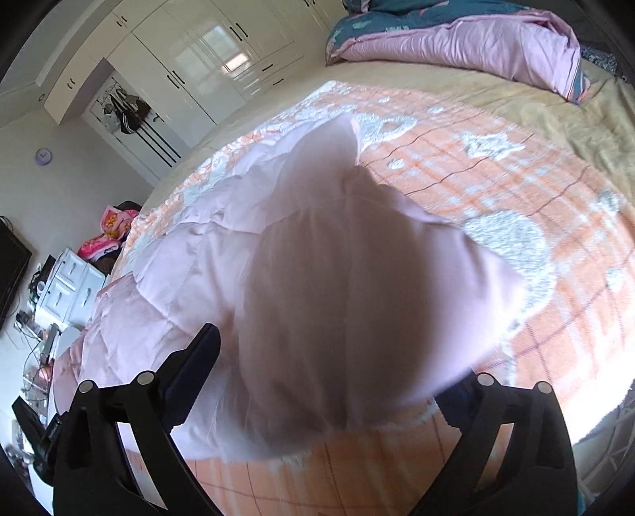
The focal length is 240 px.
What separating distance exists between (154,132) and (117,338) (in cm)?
338.0

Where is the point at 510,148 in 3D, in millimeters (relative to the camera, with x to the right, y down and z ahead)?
(196, -113, 166)

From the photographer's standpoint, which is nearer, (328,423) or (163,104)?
(328,423)

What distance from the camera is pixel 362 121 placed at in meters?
0.34

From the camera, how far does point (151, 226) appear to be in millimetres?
694

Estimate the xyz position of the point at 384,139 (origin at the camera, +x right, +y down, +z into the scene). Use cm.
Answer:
(8.8, -15.6, 27.6)

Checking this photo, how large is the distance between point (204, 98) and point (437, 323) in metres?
2.78

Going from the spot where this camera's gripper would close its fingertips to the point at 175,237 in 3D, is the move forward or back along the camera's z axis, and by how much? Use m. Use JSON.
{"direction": "forward", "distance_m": 0.046}

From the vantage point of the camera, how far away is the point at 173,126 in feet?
6.62

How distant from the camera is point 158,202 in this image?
91.2cm

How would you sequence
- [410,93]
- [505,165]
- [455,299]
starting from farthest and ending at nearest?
[410,93]
[505,165]
[455,299]

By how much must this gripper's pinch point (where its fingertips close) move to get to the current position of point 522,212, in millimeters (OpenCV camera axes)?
(153, -73, 1)

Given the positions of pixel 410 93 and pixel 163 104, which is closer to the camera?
pixel 410 93

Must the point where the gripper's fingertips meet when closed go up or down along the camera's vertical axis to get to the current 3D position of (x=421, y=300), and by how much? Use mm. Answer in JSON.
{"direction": "up", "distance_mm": 21}

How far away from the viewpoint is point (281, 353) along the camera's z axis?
102 millimetres

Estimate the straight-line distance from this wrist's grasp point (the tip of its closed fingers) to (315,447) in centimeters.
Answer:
9.1

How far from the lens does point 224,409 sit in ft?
0.32

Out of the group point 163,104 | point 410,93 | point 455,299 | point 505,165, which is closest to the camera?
point 455,299

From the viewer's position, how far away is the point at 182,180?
0.87m

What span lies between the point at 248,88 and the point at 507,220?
2686 millimetres

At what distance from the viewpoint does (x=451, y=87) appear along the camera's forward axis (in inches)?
11.58

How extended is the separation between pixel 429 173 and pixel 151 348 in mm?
273

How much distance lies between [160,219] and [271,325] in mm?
761

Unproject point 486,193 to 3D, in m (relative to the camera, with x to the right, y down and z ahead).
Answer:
(0.140, -0.055, 0.158)

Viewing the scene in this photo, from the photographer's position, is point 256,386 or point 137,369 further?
point 137,369

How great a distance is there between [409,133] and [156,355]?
33.6 cm

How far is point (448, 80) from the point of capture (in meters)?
0.32
